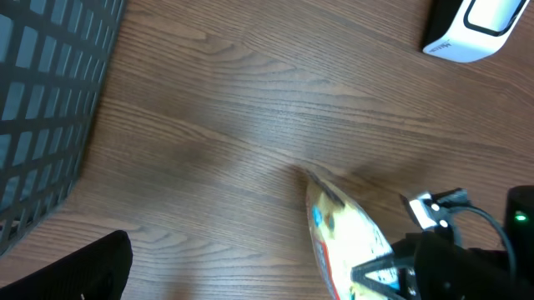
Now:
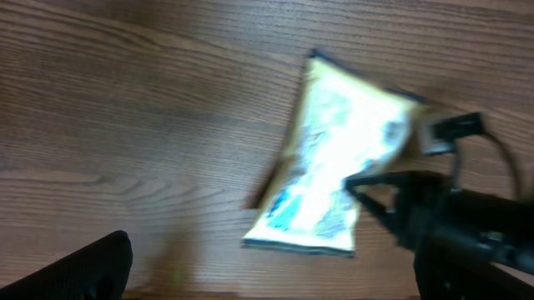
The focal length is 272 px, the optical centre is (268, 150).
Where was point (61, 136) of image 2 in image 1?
[122, 191]
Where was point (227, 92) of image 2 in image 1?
[245, 171]
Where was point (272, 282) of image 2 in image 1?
out of view
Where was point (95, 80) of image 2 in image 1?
[158, 155]
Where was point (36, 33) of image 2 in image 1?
[131, 124]
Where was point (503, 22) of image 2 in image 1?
[428, 140]
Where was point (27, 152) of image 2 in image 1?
[94, 202]
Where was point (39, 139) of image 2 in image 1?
[106, 192]
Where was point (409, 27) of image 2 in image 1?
[367, 139]
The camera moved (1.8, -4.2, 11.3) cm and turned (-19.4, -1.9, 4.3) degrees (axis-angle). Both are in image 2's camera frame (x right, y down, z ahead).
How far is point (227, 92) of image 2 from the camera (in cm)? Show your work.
Match in image 1: (245, 171)
Lens distortion: small
Corrected for the turn = (245, 171) rotated by (19.4, 1.9, -4.3) degrees = (252, 79)
Disparity in x = 252 - 227 = 25 px
Pixels from centre = 252 - 268 = -16 px
Depth = (focal length · move right - pixels from centre · move ahead) / disparity = (272 · 1.8 - (-16) · 11.3) / 25 = (489.6 - (-180.8)) / 25 = 670.4 / 25 = 26.8 cm
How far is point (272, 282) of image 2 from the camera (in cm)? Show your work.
Match in image 1: out of view, so can't triangulate
Depth by eye ≈ 41.6 cm
